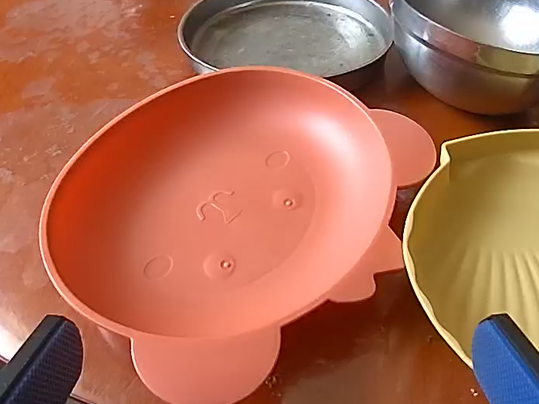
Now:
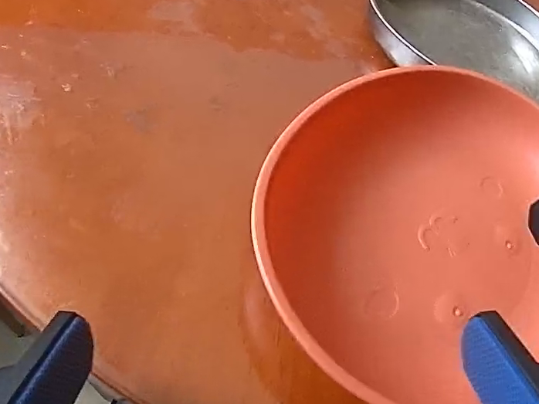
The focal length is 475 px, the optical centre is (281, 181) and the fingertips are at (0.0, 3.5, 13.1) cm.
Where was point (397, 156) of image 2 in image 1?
[183, 154]
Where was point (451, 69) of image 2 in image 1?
[229, 70]
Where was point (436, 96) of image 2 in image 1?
[217, 97]
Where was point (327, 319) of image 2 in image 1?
[105, 290]
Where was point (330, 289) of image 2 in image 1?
[113, 268]
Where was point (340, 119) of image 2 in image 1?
[126, 137]
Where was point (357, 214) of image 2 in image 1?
[143, 207]
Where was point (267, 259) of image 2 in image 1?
[48, 257]
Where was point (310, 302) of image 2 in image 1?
[89, 280]
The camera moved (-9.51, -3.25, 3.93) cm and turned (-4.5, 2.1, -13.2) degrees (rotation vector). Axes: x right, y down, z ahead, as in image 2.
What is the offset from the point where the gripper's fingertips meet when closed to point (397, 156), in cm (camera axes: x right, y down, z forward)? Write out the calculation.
In image 1: (183, 154)
Lens distortion: small
Corrected for the turn = (183, 154) rotated by (4.5, -2.1, 13.2) degrees = (177, 92)
Disparity in x = 177 - 397 = -220 px
Pixels from centre = 177 - 281 = -104 px
Depth = (focal length * move right - pixels from centre * move ahead) / disparity = (475 * (-9.51) - (-104) * 3.93) / (-220) = (-4517.25 - (-408.72)) / (-220) = -4108.53 / (-220) = 18.7 cm
Right of the camera = (x - centre x) * depth / focal length = (397 - 281) * 18.7 / 475 = 4.6 cm
Down from the camera = (y - centre y) * depth / focal length = (156 - 181) * 18.7 / 475 = -1.0 cm
From the fingertips = (right, down, depth) - fingertips = (4.6, -1.0, 18.7) - (0.0, 3.5, 13.1) = (4.6, -4.5, 5.6) cm
Between the fingers? no
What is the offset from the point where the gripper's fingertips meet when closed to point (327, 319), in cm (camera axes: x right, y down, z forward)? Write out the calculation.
In image 1: (105, 290)
Lens distortion: significant, but it mostly cancels in the depth
Corrected for the turn = (105, 290) rotated by (4.5, -2.1, 13.2) degrees = (71, 208)
Disparity in x = 71 - 327 = -256 px
Pixels from centre = 71 - 281 = -210 px
Depth = (focal length * move right - pixels from centre * move ahead) / disparity = (475 * (-9.51) - (-210) * 3.93) / (-256) = (-4517.25 - (-825.3)) / (-256) = -3691.95 / (-256) = 14.4 cm
Right of the camera = (x - centre x) * depth / focal length = (327 - 281) * 14.4 / 475 = 1.4 cm
Down from the camera = (y - centre y) * depth / focal length = (319 - 181) * 14.4 / 475 = 4.2 cm
From the fingertips = (right, down, depth) - fingertips = (1.4, 4.2, 14.4) - (0.0, 3.5, 13.1) = (1.4, 0.7, 1.3) cm
Between the fingers? maybe
